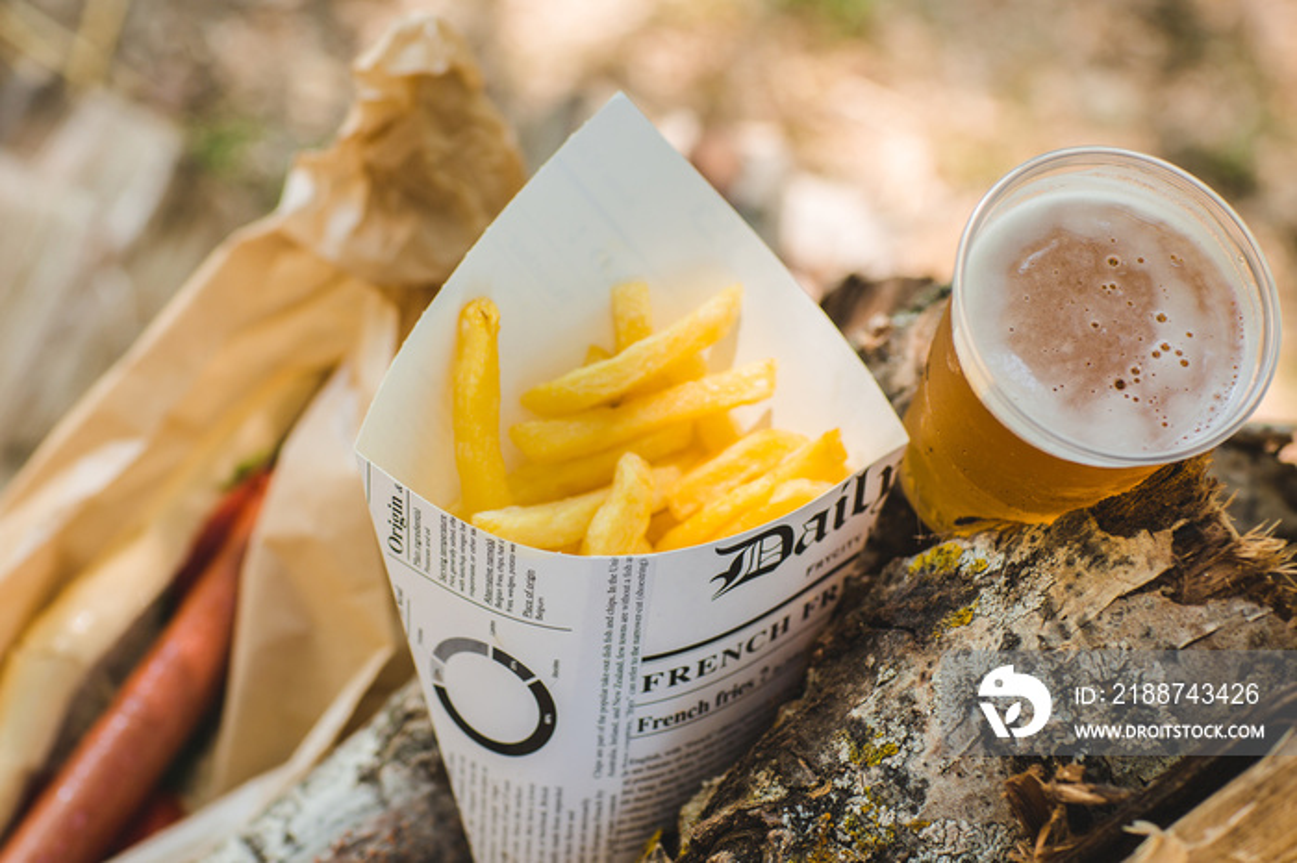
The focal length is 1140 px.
Determine whether the glass of beer at [1086, 341] is narrower than 5.3 centimeters. Answer: nope
Is the beer foam at [1105, 317] more than 3 centimeters in width? Answer: yep
